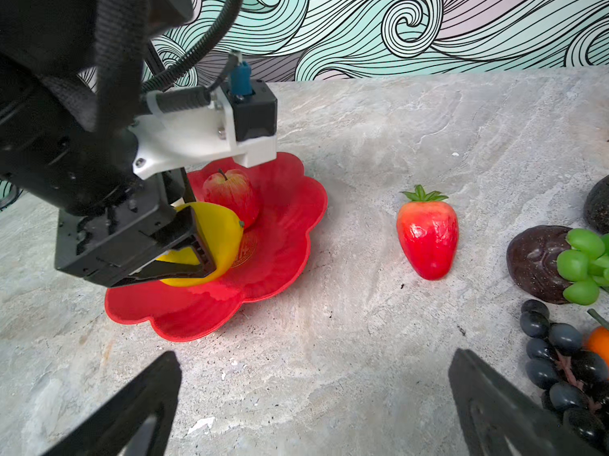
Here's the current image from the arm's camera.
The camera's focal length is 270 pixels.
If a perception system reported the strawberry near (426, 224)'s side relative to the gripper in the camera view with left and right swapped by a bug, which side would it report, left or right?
Left.
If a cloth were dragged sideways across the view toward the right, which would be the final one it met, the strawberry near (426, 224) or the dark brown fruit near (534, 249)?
The dark brown fruit.
